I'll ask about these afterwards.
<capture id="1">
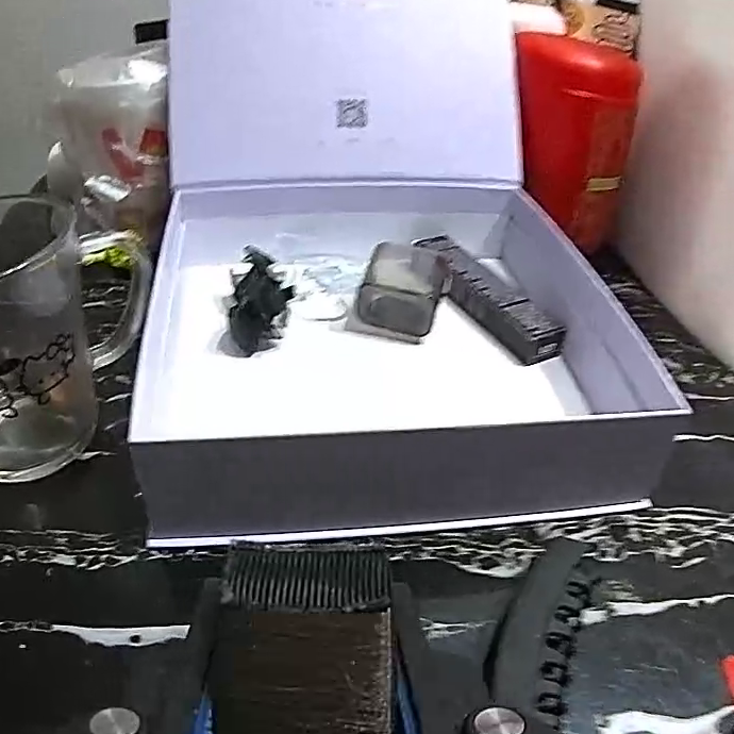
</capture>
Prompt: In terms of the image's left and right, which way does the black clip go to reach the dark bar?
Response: Right

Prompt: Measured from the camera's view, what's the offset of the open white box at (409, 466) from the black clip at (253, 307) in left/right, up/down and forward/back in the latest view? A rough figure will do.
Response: 0.06 m right, 0.08 m down, 0.09 m back

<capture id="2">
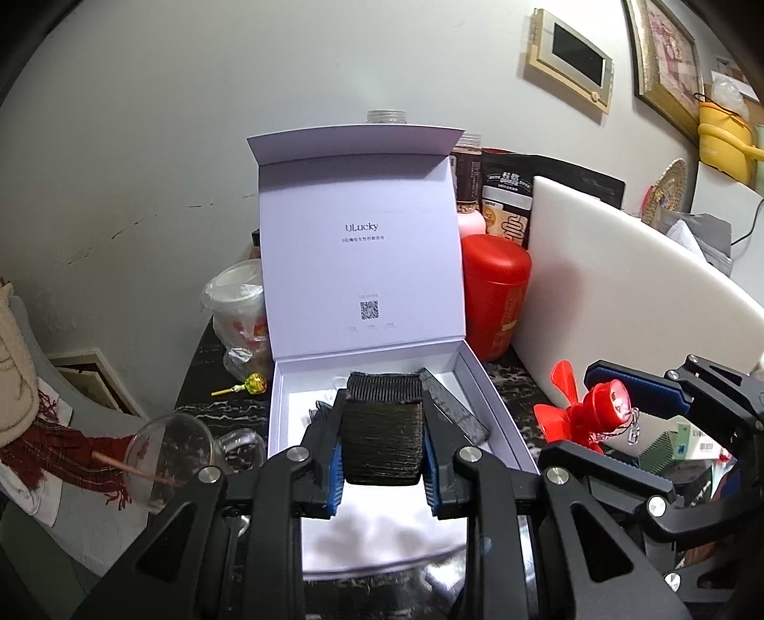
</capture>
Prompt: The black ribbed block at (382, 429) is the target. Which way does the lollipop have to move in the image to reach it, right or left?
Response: Right

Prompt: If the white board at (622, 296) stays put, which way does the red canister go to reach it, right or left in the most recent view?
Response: Right

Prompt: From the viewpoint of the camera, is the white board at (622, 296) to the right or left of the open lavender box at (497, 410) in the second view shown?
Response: Right

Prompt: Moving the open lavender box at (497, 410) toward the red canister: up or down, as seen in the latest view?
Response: Up

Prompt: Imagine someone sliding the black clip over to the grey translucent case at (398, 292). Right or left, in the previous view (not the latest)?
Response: Right

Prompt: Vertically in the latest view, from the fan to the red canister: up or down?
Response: Up

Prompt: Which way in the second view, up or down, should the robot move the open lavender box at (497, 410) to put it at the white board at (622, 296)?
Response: Up

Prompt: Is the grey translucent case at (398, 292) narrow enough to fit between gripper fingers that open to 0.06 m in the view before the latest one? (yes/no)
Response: Yes

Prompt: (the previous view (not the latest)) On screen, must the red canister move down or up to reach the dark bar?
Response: Down

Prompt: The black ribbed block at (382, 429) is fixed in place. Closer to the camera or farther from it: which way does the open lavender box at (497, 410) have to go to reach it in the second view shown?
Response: Closer

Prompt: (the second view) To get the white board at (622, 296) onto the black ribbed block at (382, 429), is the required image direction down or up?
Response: Down

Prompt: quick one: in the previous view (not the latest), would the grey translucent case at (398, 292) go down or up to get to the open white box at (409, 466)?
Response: Down

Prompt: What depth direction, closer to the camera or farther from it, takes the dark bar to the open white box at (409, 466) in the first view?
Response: Closer

